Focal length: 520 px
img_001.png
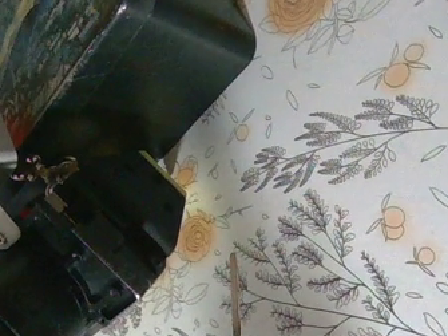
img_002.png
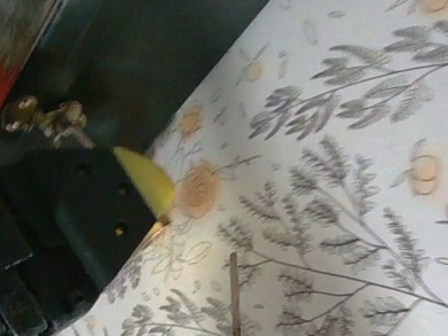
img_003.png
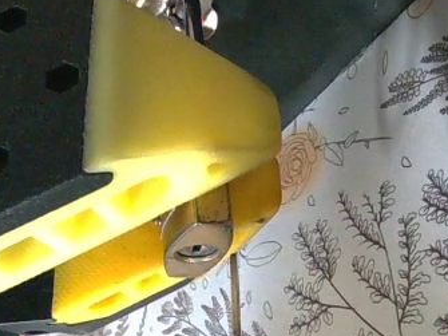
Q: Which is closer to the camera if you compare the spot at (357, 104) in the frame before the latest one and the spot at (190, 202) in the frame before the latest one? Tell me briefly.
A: That would be the spot at (357, 104) in the frame before the latest one.
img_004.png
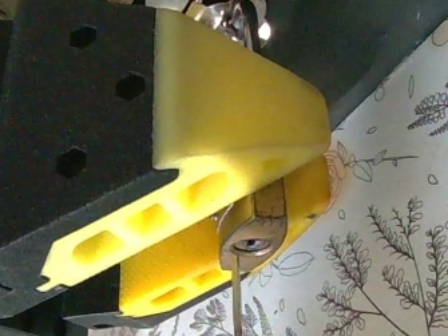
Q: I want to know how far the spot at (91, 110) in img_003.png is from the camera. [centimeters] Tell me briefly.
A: Looks like 8.3 centimeters.
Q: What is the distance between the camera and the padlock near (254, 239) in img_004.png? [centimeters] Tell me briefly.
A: Roughly 11.4 centimeters from the viewpoint.
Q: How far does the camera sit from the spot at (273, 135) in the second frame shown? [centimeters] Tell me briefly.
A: The spot at (273, 135) in the second frame shown sits about 23.1 centimeters away.
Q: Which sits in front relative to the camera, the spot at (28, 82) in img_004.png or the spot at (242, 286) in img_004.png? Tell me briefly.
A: Pretty sure it's the spot at (28, 82) in img_004.png.
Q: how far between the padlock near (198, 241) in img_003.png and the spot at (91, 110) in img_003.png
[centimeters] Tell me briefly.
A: Roughly 3.6 centimeters.
